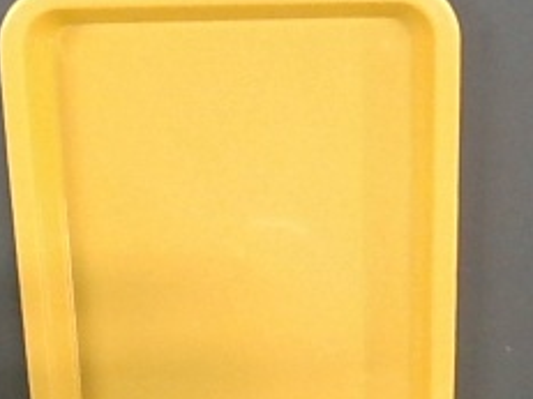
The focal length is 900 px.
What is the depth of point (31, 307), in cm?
55.2
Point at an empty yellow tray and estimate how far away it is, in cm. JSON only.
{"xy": [229, 245], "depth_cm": 56.8}
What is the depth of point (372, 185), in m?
0.557
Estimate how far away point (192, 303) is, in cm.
57.6
